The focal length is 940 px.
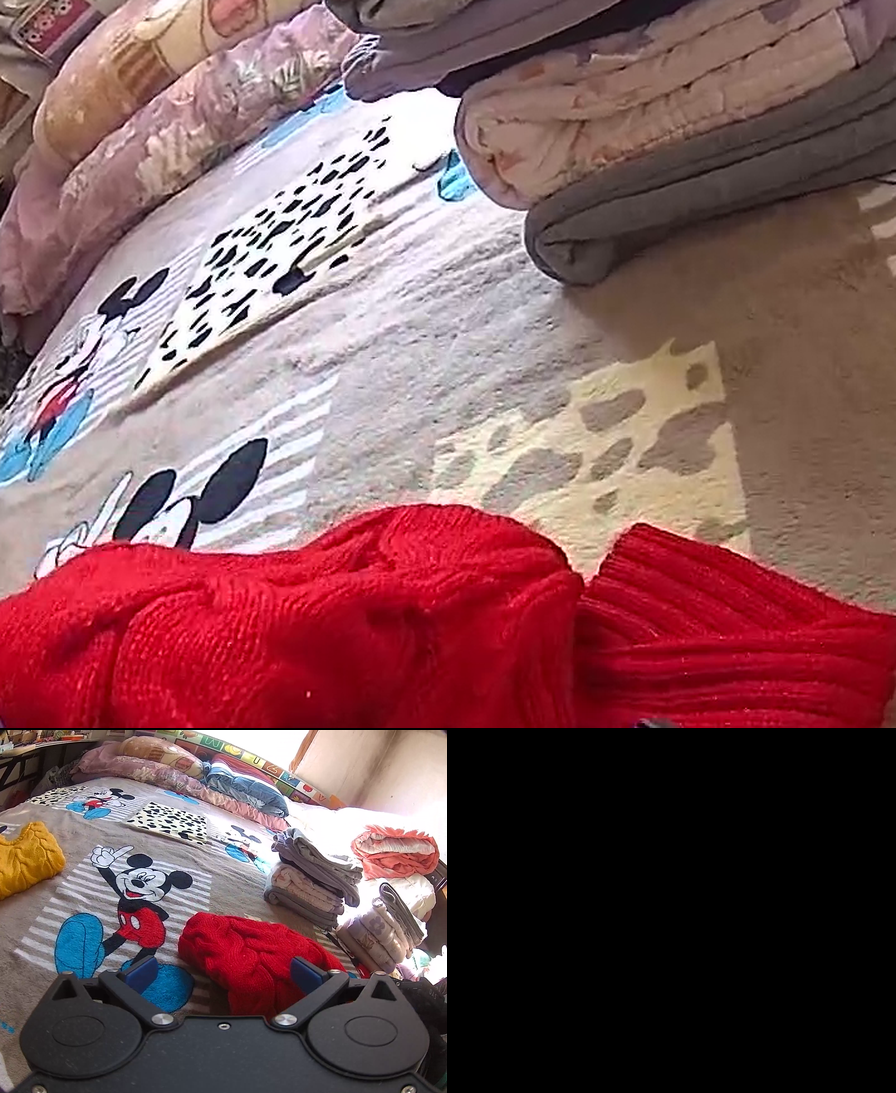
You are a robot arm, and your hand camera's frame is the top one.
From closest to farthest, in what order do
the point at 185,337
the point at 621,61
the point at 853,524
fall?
the point at 853,524 → the point at 621,61 → the point at 185,337

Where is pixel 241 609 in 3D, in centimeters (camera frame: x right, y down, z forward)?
(-4.4, 5.2, 19.1)

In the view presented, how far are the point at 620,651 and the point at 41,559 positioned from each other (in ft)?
1.777

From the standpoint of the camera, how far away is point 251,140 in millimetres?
1281

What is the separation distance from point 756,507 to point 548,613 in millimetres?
100

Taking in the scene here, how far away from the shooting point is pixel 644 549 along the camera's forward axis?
0.299 m

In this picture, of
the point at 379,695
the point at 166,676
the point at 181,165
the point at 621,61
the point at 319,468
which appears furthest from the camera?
the point at 181,165

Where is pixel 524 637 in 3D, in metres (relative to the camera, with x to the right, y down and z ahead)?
(0.020, 0.068, 0.228)

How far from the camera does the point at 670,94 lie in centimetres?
40.8

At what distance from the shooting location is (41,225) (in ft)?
4.810

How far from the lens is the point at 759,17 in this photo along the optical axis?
36.8 cm

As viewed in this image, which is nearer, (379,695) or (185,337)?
(379,695)

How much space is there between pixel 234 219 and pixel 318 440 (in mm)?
576

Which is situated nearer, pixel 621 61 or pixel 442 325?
pixel 621 61

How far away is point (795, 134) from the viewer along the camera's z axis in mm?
381

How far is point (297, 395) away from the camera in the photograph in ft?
1.855

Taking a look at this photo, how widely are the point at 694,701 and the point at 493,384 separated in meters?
0.236

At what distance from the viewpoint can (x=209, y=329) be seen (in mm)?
791

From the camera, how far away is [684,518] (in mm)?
318

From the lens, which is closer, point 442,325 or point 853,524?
point 853,524

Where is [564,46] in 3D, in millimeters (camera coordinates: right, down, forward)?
(56, -147, 416)

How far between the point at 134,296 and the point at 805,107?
0.875 metres

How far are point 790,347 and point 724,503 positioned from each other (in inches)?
2.93
